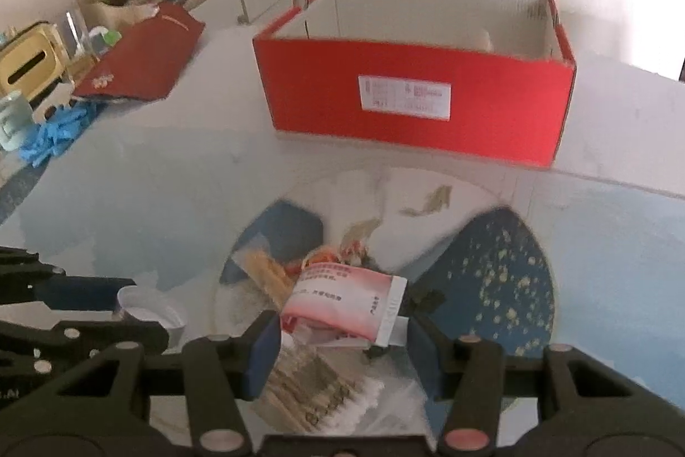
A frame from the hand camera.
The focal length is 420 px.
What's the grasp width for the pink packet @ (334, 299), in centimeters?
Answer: roughly 3.7 cm
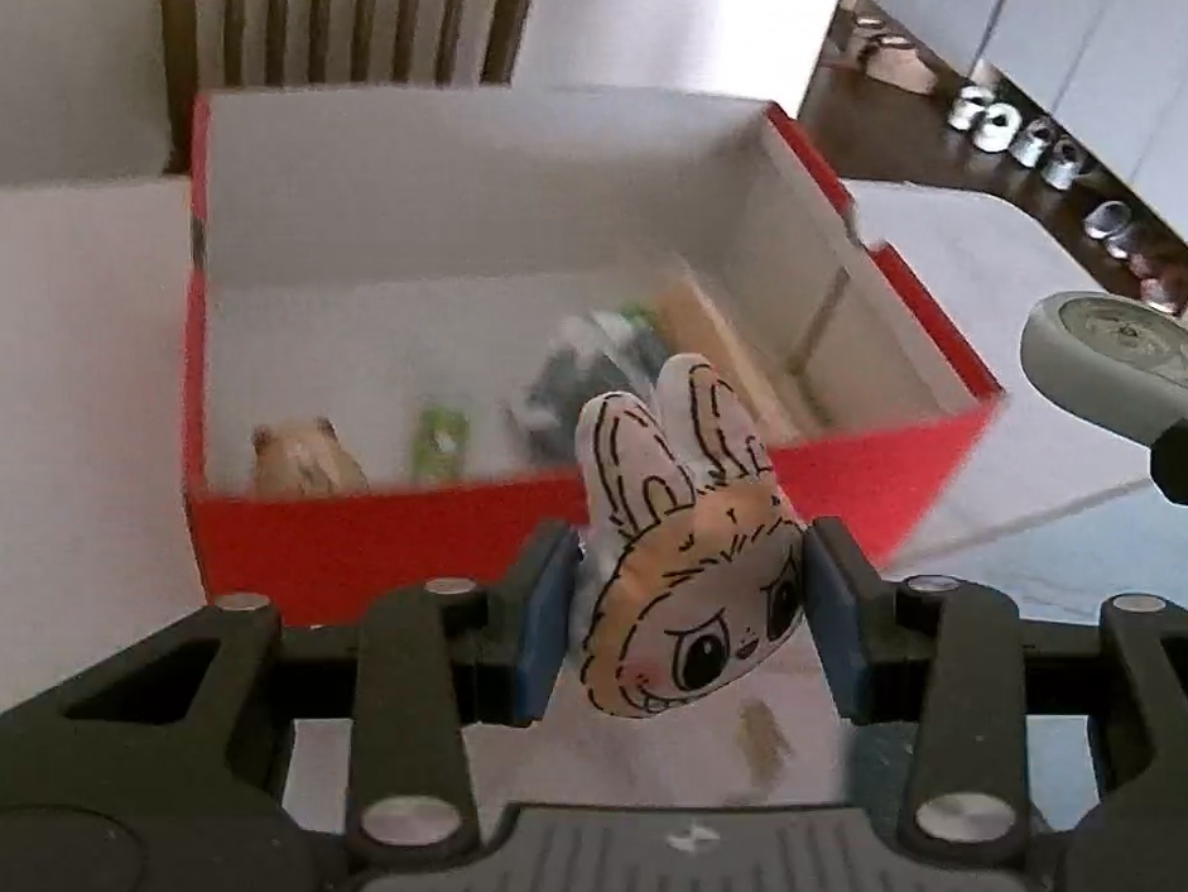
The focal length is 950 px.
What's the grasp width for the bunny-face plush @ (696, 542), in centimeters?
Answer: roughly 3.3 cm
